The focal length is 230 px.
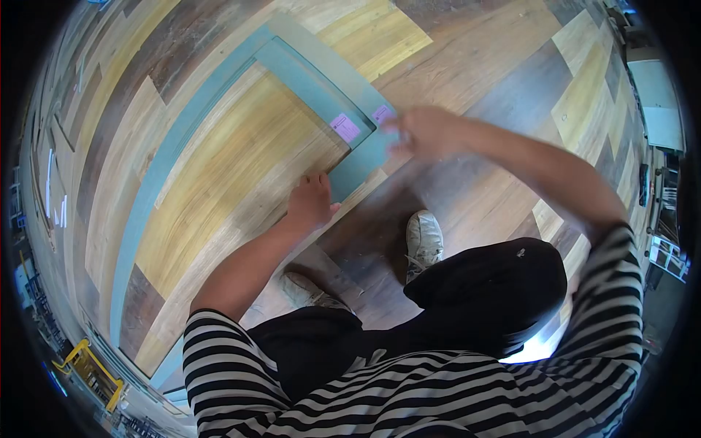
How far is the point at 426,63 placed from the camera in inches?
18.29

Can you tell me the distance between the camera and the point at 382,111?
469 mm

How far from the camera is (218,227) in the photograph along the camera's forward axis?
1.734 ft

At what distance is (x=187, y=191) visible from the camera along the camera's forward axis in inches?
19.73

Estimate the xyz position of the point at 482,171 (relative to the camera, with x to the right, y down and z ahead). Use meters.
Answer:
(0.355, -0.103, 0.539)

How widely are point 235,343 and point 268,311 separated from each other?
1.506 feet

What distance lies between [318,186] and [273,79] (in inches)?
11.80

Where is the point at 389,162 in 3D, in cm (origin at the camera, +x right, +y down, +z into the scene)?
(8.3, -10.8, 51.5)

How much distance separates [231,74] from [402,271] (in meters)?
0.679

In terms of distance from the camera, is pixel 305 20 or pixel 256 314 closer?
pixel 305 20

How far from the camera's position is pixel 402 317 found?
621mm

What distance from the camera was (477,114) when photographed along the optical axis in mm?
495

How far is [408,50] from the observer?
1.487 ft

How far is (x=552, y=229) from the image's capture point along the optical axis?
1.978 feet

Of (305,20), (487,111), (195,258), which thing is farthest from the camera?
(195,258)

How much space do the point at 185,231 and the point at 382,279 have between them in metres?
0.591

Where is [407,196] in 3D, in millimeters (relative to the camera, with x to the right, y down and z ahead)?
(131, -29, 536)

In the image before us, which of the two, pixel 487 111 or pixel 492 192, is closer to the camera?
pixel 487 111

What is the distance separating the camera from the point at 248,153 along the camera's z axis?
0.496m

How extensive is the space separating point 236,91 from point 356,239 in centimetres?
49.2

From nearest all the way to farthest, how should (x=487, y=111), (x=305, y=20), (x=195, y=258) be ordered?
(x=305, y=20), (x=487, y=111), (x=195, y=258)

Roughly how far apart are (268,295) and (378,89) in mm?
602

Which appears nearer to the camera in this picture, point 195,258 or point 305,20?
point 305,20
